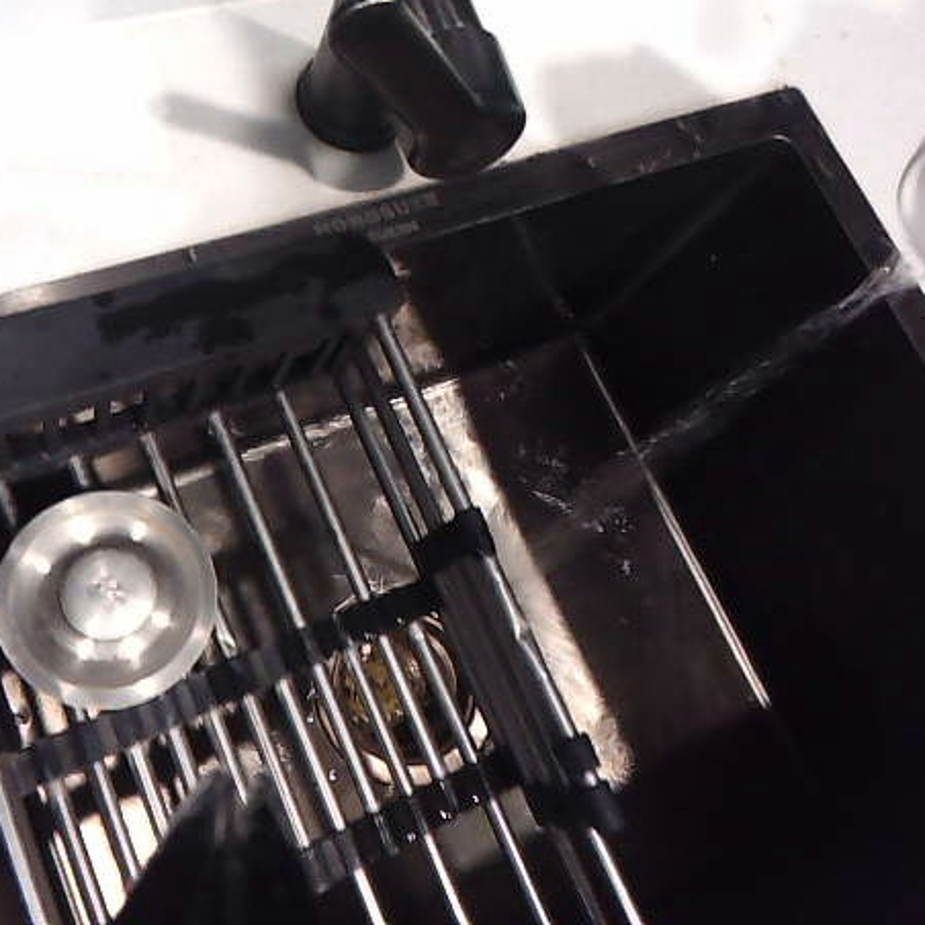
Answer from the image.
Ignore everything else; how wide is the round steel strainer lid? Somewhere near 0.09 m.
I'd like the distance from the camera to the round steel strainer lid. About 0.36 m.
